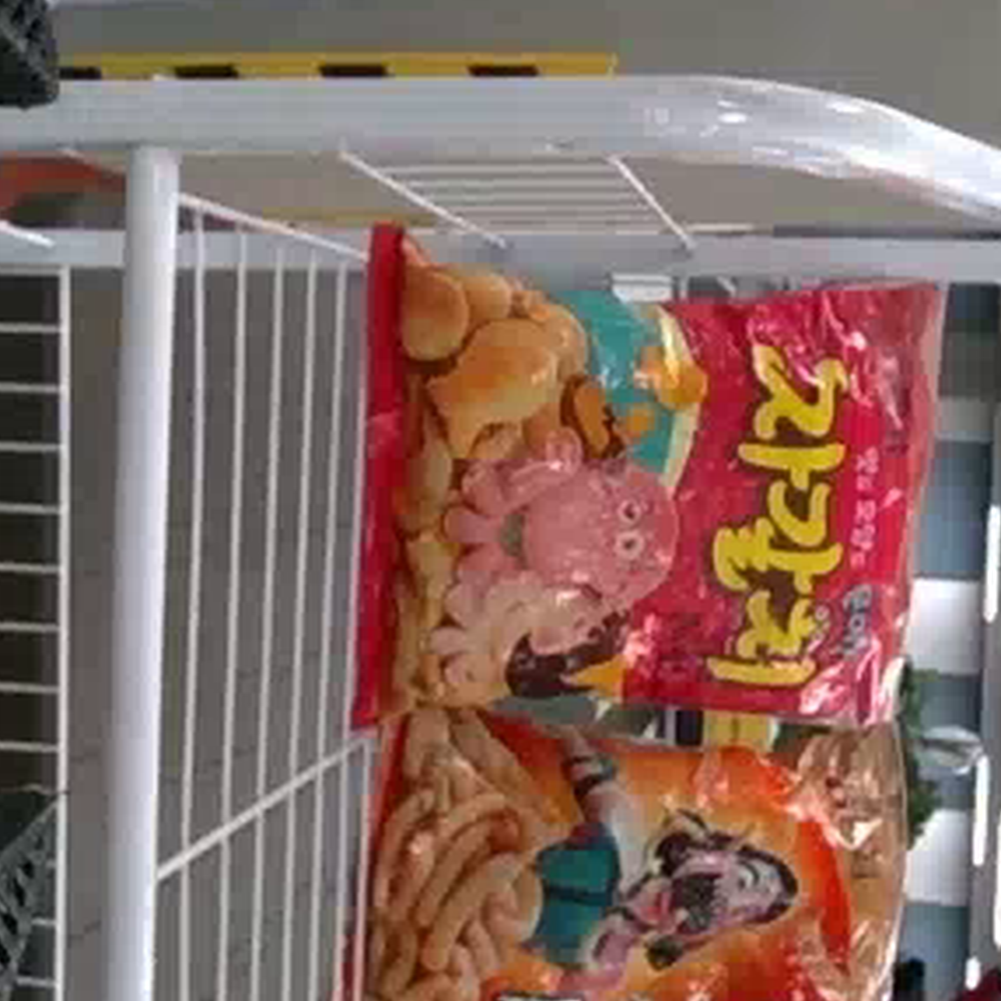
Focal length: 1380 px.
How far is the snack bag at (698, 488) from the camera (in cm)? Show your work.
Physical size ≈ 20.3 cm
Opposite edges: (370, 477), (919, 497)
Size in pixels = √((919 - 370)² + (497 - 477)²) = 549 px
Distance = focal length × physical size / size in pixels = 1380 × 20.3 / 549 = 51.0 cm
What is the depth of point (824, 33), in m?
1.54
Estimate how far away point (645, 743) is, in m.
0.51
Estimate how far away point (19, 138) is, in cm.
31.6
